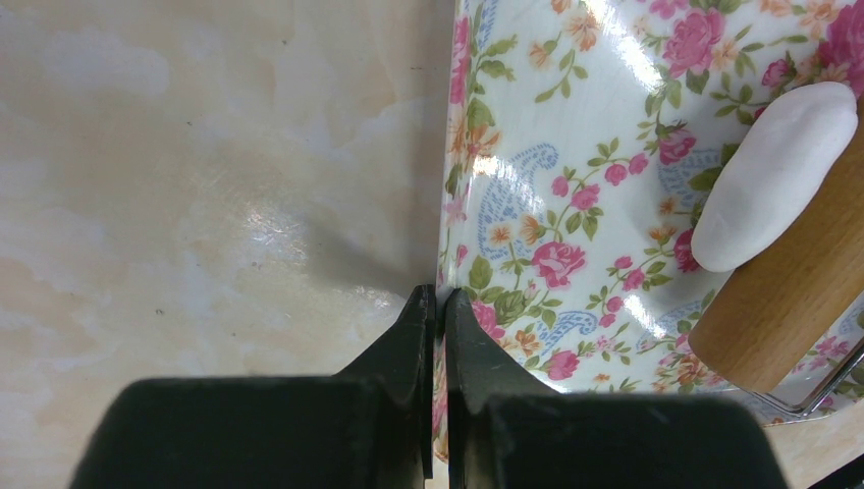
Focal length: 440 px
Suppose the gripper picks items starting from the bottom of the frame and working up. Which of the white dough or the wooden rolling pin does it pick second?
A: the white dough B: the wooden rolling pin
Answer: A
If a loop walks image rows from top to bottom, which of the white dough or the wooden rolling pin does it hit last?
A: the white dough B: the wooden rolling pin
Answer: B
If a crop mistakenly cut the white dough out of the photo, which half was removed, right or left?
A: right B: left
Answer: A
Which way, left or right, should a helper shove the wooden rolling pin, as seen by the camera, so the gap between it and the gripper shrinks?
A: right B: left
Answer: B
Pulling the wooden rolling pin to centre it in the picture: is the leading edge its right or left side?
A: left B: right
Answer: A
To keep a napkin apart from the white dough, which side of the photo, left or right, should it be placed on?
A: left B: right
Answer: A
